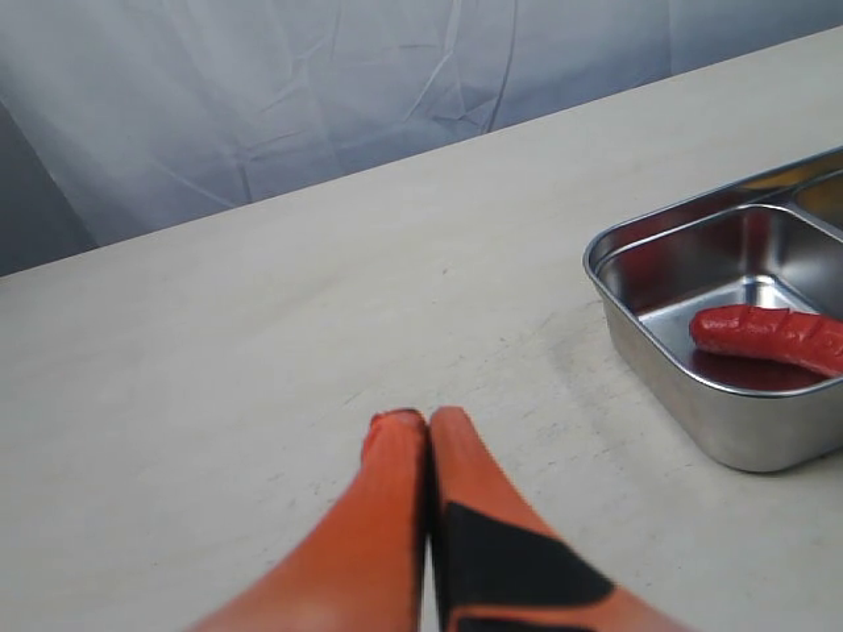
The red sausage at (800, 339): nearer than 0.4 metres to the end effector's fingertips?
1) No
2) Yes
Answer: 2)
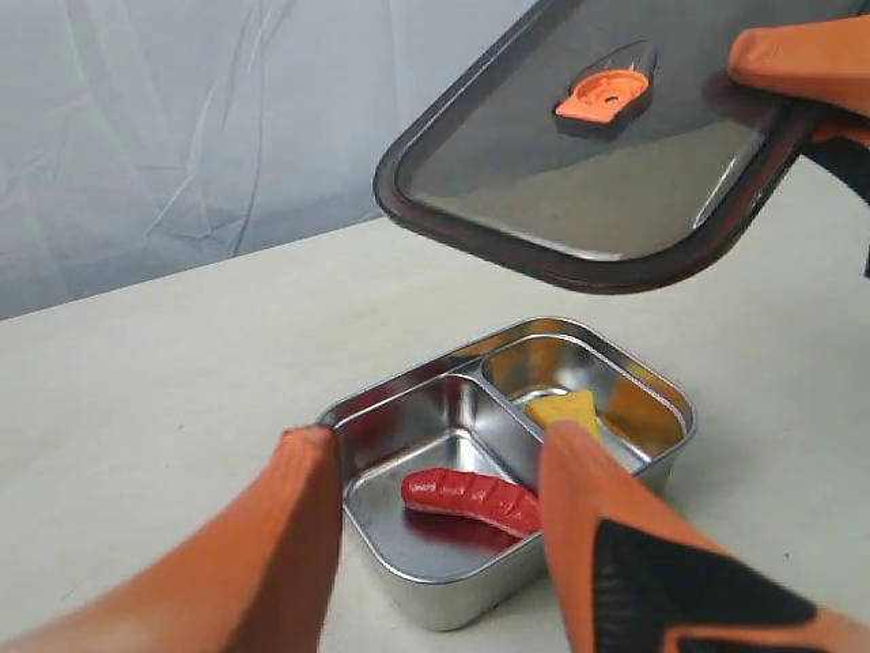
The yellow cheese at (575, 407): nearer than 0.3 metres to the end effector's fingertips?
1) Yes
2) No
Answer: 2)
